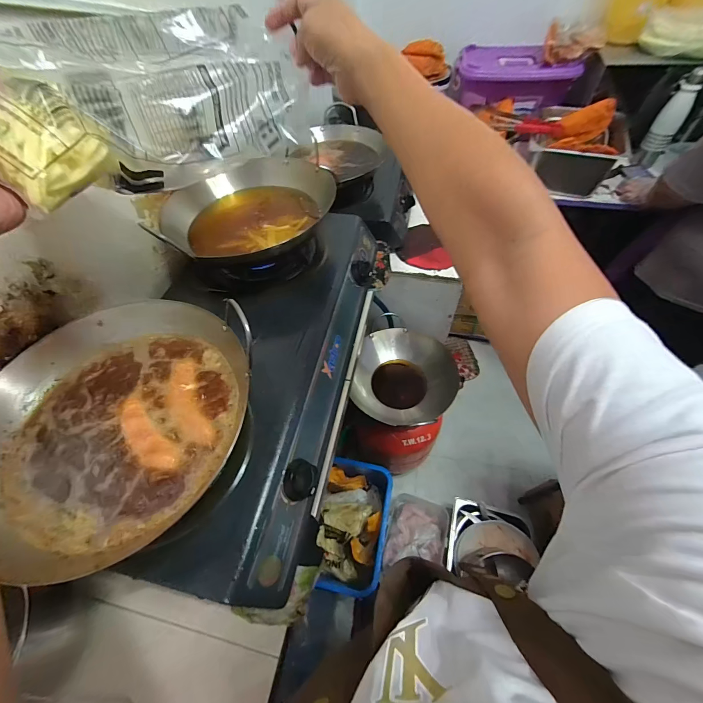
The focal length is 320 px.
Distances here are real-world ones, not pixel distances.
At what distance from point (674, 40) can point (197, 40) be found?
1290 millimetres

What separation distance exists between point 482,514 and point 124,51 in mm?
1368

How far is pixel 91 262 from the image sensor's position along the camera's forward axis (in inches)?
20.06

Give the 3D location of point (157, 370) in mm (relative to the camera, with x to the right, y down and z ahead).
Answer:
(-262, 25, 438)

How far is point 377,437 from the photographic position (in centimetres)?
108.3

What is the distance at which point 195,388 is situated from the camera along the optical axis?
1.376 feet

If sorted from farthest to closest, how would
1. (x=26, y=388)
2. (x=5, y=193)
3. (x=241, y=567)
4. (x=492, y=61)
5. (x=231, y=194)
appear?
(x=492, y=61) → (x=231, y=194) → (x=26, y=388) → (x=241, y=567) → (x=5, y=193)

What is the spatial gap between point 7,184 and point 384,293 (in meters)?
0.833

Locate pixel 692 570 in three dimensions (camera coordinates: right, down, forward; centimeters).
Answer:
(12.9, 8.3, 12.3)

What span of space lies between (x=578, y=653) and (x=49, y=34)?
60.7 cm

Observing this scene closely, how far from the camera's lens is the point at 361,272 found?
2.142 feet

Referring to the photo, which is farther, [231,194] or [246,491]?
[231,194]

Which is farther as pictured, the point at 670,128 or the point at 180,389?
the point at 670,128

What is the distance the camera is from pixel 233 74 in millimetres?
322

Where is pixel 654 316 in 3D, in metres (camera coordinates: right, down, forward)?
(1.060, -0.123, 1.135)

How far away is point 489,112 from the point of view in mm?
1020

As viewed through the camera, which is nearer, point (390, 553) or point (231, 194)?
point (231, 194)

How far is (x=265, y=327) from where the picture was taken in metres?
0.562

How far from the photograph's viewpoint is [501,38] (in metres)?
1.564

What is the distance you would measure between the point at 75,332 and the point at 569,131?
1.385m

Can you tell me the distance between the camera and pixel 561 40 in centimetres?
98.7

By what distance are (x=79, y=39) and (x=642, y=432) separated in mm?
535

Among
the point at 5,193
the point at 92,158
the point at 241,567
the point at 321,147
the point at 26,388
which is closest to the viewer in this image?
the point at 5,193
